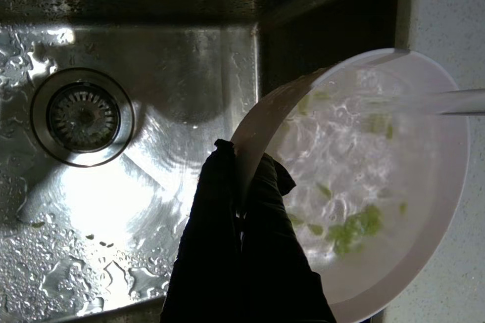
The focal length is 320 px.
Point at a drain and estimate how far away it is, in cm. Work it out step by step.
Position in the image: (82, 116)
Edge pixels: (31, 120), (133, 114)
Size in pixels = √((133 − 31)² + (120 − 114)²) = 102 px
Real size ≈ 11.6 cm
Depth = focal length × real size ÷ size in pixels = 320 × 11.6 ÷ 102 = 36.4 cm
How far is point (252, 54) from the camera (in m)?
0.427
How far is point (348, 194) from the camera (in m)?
0.185
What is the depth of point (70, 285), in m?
0.425
